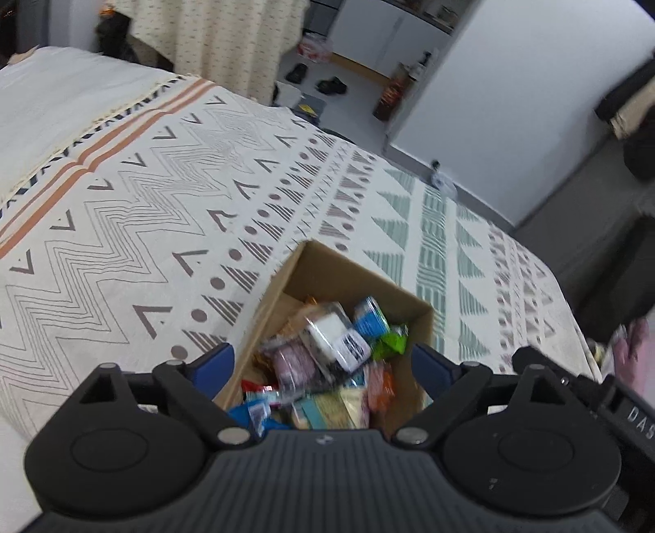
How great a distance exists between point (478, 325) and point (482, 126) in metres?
1.230

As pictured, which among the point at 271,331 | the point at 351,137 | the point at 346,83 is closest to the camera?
the point at 271,331

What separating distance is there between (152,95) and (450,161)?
1417 mm

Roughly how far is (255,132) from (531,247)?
1507 millimetres

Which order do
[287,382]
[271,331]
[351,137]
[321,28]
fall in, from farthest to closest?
[321,28] > [351,137] > [271,331] > [287,382]

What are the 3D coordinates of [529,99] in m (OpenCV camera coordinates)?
(0.967, -0.813, 1.004)

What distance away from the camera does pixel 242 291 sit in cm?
33.6

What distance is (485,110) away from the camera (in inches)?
45.13

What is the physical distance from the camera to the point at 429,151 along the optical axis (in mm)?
1431

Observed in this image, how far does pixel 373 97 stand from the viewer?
75.34 inches

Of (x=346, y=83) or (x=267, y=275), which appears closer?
(x=267, y=275)

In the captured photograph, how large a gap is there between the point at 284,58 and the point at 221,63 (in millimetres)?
1599

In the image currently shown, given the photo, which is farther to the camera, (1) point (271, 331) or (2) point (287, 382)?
(1) point (271, 331)

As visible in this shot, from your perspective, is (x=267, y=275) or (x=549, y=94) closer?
(x=267, y=275)

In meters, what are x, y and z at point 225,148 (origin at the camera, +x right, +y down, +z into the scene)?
(-0.166, -0.213, 0.472)

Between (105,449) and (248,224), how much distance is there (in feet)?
1.213

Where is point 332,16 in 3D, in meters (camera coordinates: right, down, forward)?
(0.087, -2.455, 2.144)

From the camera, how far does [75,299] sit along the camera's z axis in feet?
0.818

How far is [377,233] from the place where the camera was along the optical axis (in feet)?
1.581

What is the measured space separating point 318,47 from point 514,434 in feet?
8.475

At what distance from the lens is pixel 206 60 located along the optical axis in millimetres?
607

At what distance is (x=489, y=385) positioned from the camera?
0.269ft

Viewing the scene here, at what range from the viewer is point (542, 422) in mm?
53
